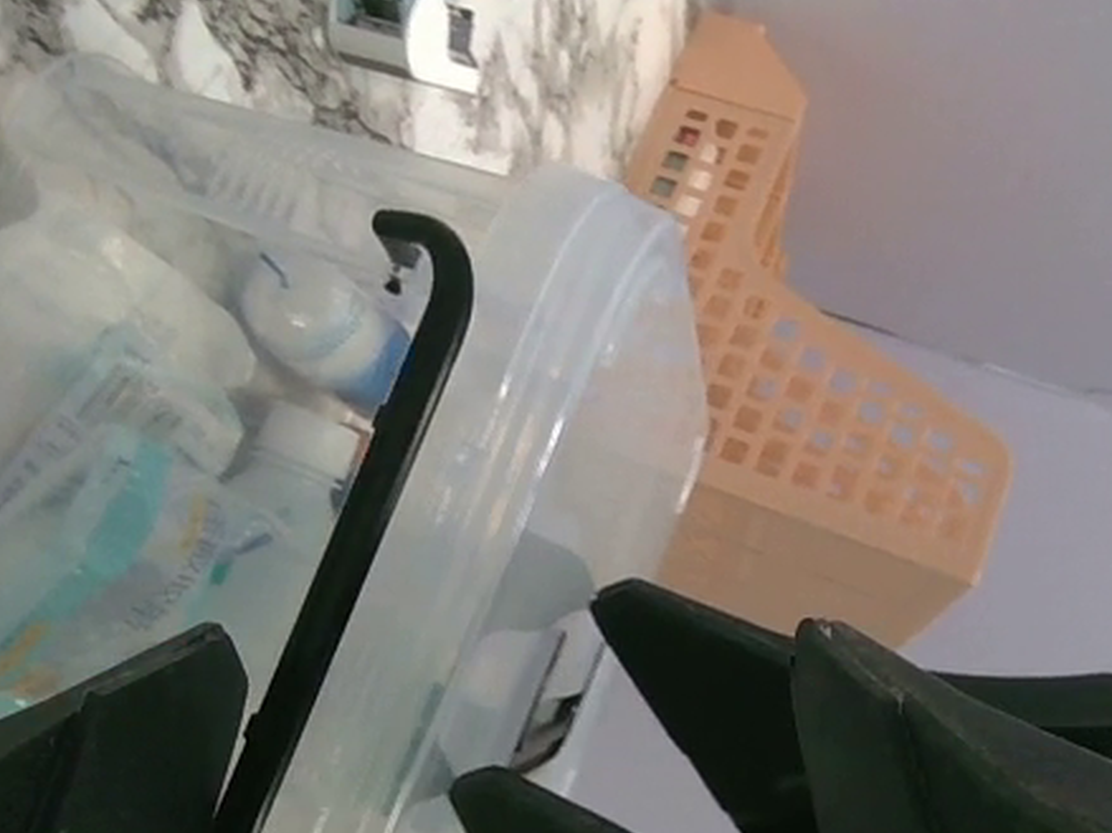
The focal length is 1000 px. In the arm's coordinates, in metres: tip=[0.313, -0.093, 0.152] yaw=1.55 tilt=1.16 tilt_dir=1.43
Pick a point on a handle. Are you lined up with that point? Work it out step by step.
Handle: at (274, 732)
Going straight down, the gripper lands at: (363, 580)
Offset right in the picture ≈ -0.025 m
Offset up in the picture ≈ -0.008 m
Picture right, in the arm's axes = (cos(yaw), sin(yaw)) = (cos(1.55), sin(1.55)) = (0.021, 1.000)
Picture up, in the arm's axes = (-sin(yaw), cos(yaw)) = (-1.000, 0.021)
Move = offset right * picture right + offset up * picture up = -0.025 * (0.021, 1.000) + (-0.008) * (-1.000, 0.021) = (0.007, -0.025) m
Target = tip + move = (0.313, -0.093) + (0.007, -0.025) = (0.320, -0.118) m
Distance to move = sqrt(0.007^2 + (-0.025)^2) = 0.026 m
Lined up (within 0.02 m)? 0.026 >= 0.02, so no
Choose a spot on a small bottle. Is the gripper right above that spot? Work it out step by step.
Small bottle: at (307, 312)
Going straight down, the gripper lands at: (363, 580)
Offset right in the picture ≈ 0.098 m, after correcting for the viewing angle (in raw pixels, the point is left of the landing spot)
Offset up in the picture ≈ -0.066 m, after correcting for the viewing angle (in raw pixels, the point is above the landing spot)
Picture right, in the arm's axes = (cos(yaw), sin(yaw)) = (cos(1.55), sin(1.55)) = (0.021, 1.000)
Picture up, in the arm's axes = (-sin(yaw), cos(yaw)) = (-1.000, 0.021)
Move = offset right * picture right + offset up * picture up = 0.098 * (0.021, 1.000) + (-0.066) * (-1.000, 0.021) = (0.068, 0.097) m
Target = tip + move = (0.313, -0.093) + (0.068, 0.097) = (0.381, 0.004) m
Distance to move = sqrt(0.068^2 + 0.097^2) = 0.118 m
Lined up (within 0.02 m)? 0.118 >= 0.02, so no
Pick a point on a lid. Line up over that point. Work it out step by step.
Lid: at (295, 434)
Going straight down, the gripper lands at: (363, 580)
Offset right in the picture ≈ 0.087 m, after correcting for the viewing angle (in raw pixels, the point is left of the landing spot)
Offset up in the picture ≈ -0.112 m, after correcting for the viewing angle (in raw pixels, the point is above the landing spot)
Picture right, in the arm's axes = (cos(yaw), sin(yaw)) = (cos(1.55), sin(1.55)) = (0.021, 1.000)
Picture up, in the arm's axes = (-sin(yaw), cos(yaw)) = (-1.000, 0.021)
Move = offset right * picture right + offset up * picture up = 0.087 * (0.021, 1.000) + (-0.112) * (-1.000, 0.021) = (0.114, 0.085) m
Target = tip + move = (0.313, -0.093) + (0.114, 0.085) = (0.427, -0.008) m
Distance to move = sqrt(0.114^2 + 0.085^2) = 0.142 m
Lined up already (within 0.02 m)? 0.142 >= 0.02, so no
